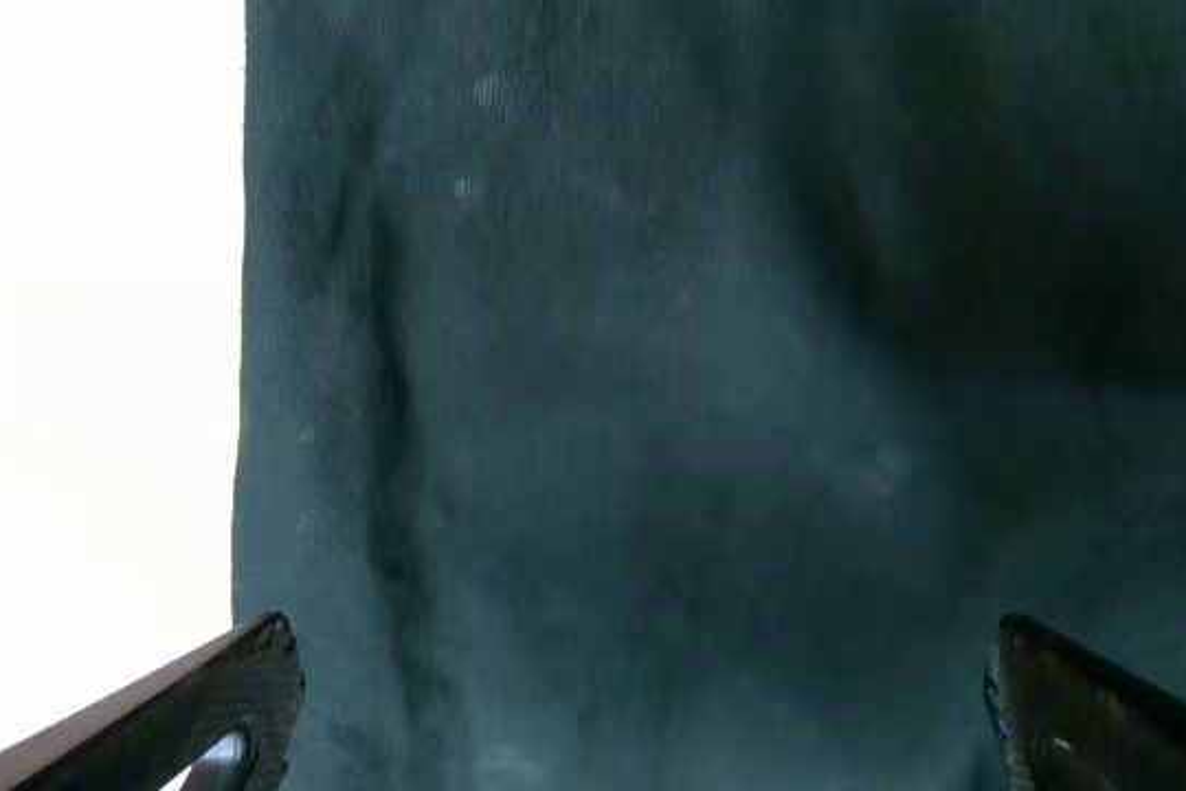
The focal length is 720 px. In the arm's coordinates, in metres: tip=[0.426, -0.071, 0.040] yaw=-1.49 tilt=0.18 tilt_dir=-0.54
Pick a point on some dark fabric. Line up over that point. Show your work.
Dark fabric: at (712, 330)
Going straight down, the gripper lands at: (619, 494)
Offset right in the image ≈ 0.018 m
Offset up in the image ≈ 0.033 m
Image right, in the arm's axes = (cos(yaw), sin(yaw)) = (cos(-1.49), sin(-1.49)) = (0.081, -0.997)
Image up, in the arm's axes = (-sin(yaw), cos(yaw)) = (0.997, 0.081)
Move = offset right × image right + offset up × image up = 0.018 × (0.081, -0.997) + 0.033 × (0.997, 0.081) = (0.034, -0.015) m
Goal = tip + move = (0.426, -0.071) + (0.034, -0.015) = (0.460, -0.086) m
Length of the move = √(0.034² + (-0.015)²) = 0.037 m
Lined up before moving (within 0.02 m)? 0.037 ≥ 0.02, so no
